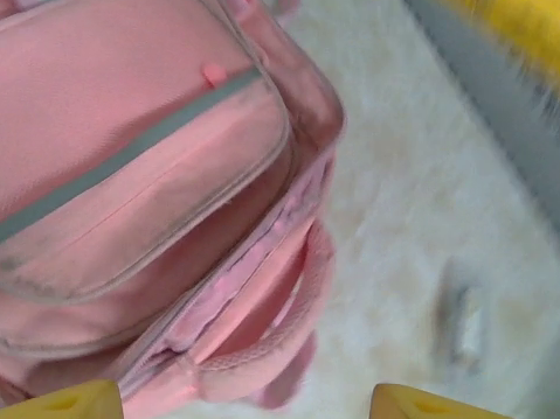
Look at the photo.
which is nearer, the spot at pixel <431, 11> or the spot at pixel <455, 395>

The spot at pixel <455, 395>

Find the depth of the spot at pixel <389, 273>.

~16.4 inches

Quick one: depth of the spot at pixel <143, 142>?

~9.6 inches

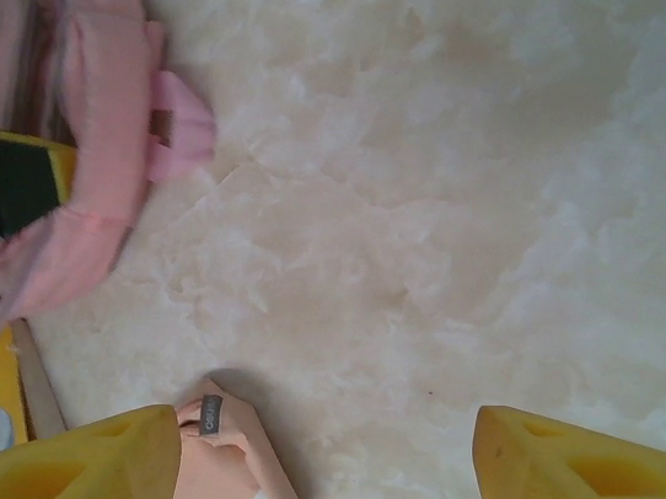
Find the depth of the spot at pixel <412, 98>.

~9.9 inches

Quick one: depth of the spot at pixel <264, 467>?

~9.6 inches

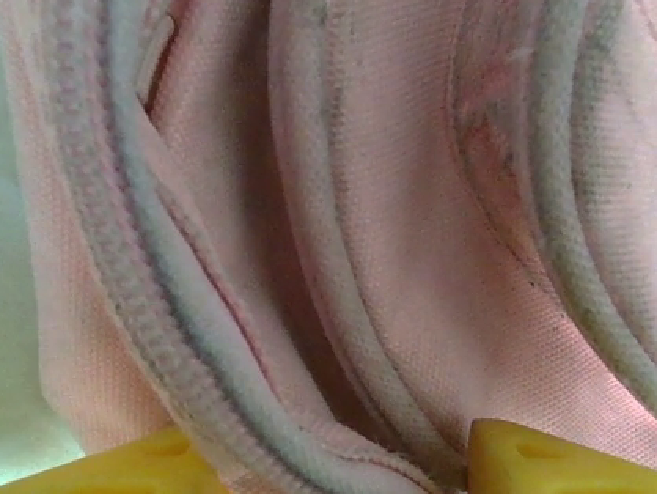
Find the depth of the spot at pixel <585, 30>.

~3.1 inches

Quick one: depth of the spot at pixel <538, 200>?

~3.3 inches

